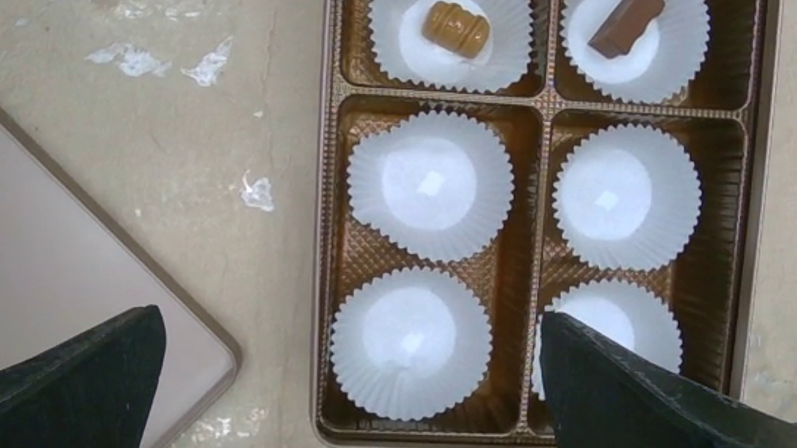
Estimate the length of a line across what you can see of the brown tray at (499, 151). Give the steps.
True size ~ 20.3 cm
Edges: (319, 143), (759, 163)
Apparent size = sqrt((759 - 319)**2 + (163 - 143)**2) = 440 px
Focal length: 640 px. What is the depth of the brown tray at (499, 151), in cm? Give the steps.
Distance from the camera = focal length * true size / apparent size = 640 * 20.3 / 440 = 29.5 cm
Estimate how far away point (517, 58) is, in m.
0.302
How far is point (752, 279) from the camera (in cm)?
28.8
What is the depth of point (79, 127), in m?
0.324
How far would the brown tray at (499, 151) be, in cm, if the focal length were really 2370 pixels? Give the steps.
Distance from the camera = focal length * true size / apparent size = 2370 * 20.3 / 440 = 109.3 cm
